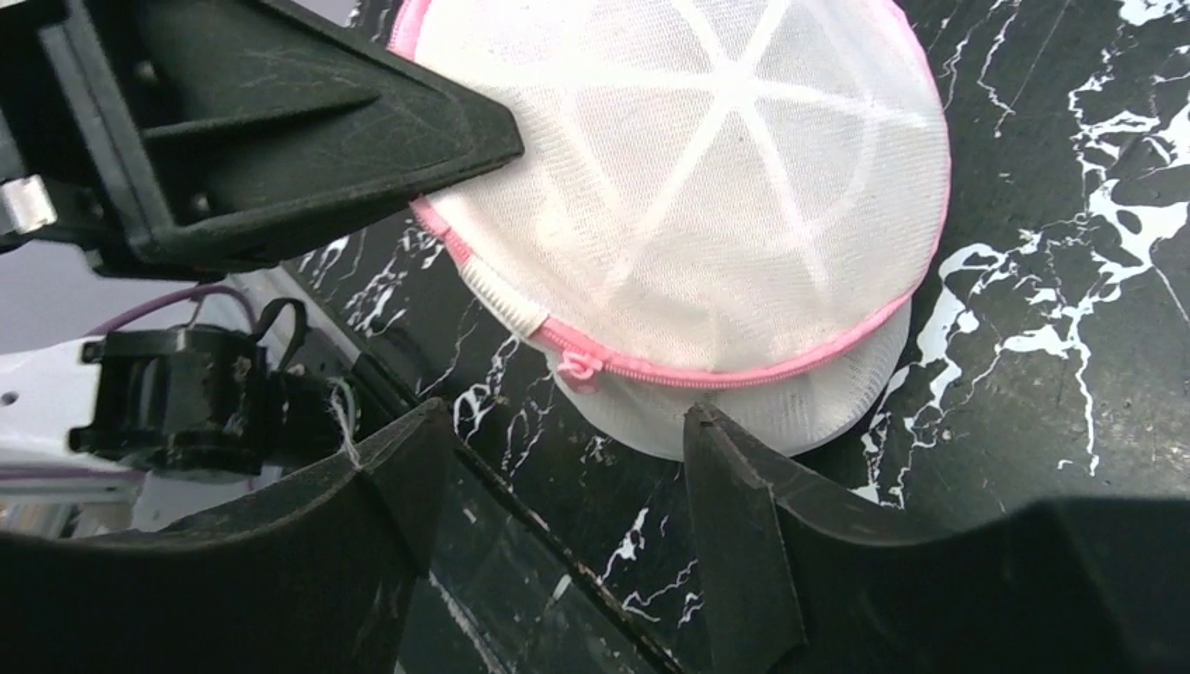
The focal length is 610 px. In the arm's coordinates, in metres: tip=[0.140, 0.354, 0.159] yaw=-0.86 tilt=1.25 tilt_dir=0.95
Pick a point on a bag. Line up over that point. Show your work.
Bag: pixel (696, 246)
Spot straight below the gripper: (770, 461)
Offset right in the picture ≈ 0.029 m (as if seen from straight overhead; perspective puts the point's pixel left of the landing spot)
Offset up in the picture ≈ 0.045 m
Picture right, in the arm's axes = (cos(yaw), sin(yaw)) = (cos(-0.86), sin(-0.86)) = (0.652, -0.758)
Picture up, in the arm's axes = (-sin(yaw), cos(yaw)) = (0.758, 0.652)
Move = offset right × picture right + offset up × picture up = 0.029 × (0.652, -0.758) + 0.045 × (0.758, 0.652) = (0.053, 0.007) m
New position = tip + move = (0.140, 0.354) + (0.053, 0.007) = (0.193, 0.361) m
Distance to move = √(0.053² + 0.007²) = 0.053 m
Lined up before moving (within 0.02 m)? 0.053 ≥ 0.02, so no
